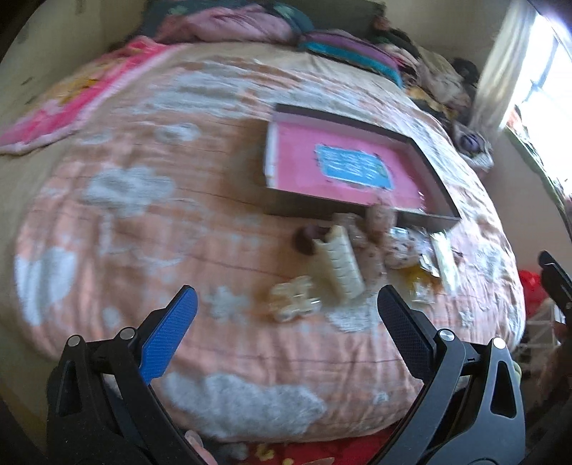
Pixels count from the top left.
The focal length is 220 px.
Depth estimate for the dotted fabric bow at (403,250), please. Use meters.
Maybe 0.218 m.
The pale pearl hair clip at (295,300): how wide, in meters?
About 0.042 m.
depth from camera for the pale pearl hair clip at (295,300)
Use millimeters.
About 184 mm from the camera.
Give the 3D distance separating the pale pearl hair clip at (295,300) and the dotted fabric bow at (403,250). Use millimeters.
That's roughly 131 mm.
